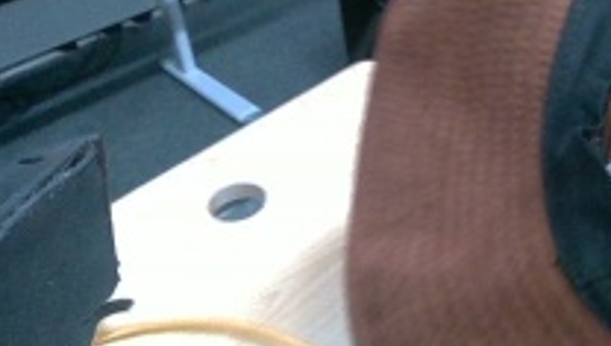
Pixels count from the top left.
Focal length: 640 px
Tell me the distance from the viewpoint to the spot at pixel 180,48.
75.1 in
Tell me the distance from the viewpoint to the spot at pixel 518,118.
9.1 in
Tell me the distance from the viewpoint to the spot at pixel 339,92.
26.3 in
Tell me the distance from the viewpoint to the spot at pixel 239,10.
92.8 in
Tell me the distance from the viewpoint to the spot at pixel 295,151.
23.5 in
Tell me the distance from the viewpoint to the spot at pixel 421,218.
10.1 in
